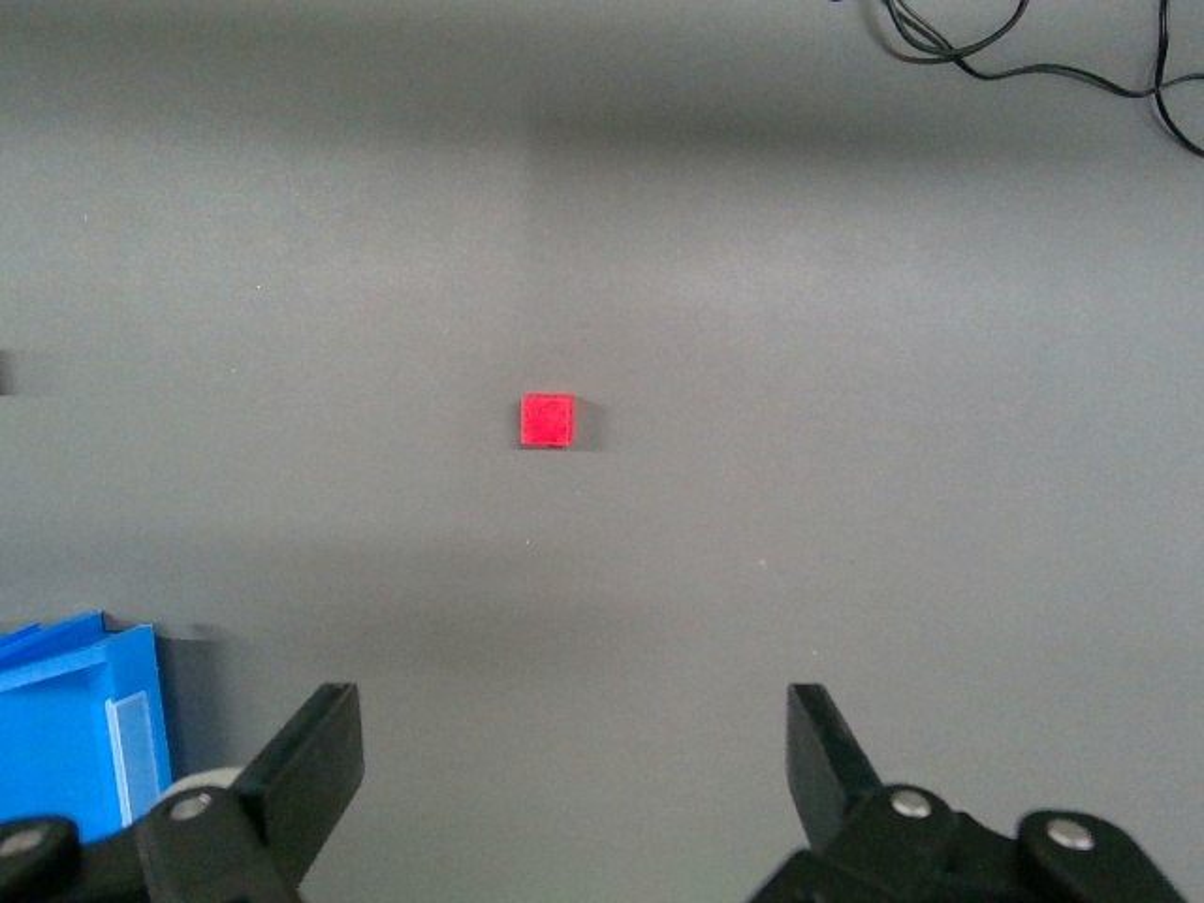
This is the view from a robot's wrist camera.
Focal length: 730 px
**To grasp the red cube, what opening width is needed?
A. 40 mm B. 88 mm**
A

**Depth reading at the red cube?
A. 329 mm B. 577 mm**
B

